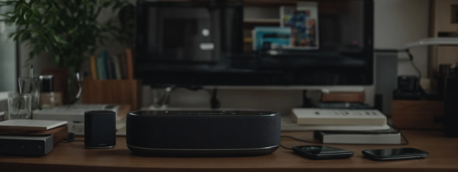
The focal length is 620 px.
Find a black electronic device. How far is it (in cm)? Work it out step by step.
Position in the image: (203, 132)
Edge pixels: (126, 132), (280, 134)
Apparent size = sqrt((280 - 126)^2 + (134 - 132)^2) = 154 px
Real size ≈ 33.4 cm
Depth = focal length * real size / apparent size = 620 * 33.4 / 154 = 134.5 cm
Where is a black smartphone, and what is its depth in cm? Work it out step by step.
Position in the image: (395, 154)
Edge pixels: (363, 154), (427, 153)
Apparent size = sqrt((427 - 363)^2 + (154 - 153)^2) = 64 px
Real size ≈ 14.1 cm
Depth = focal length * real size / apparent size = 620 * 14.1 / 64 = 136.6 cm
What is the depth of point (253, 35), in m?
1.859
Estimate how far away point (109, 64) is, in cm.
189.0
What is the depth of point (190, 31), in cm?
185.8
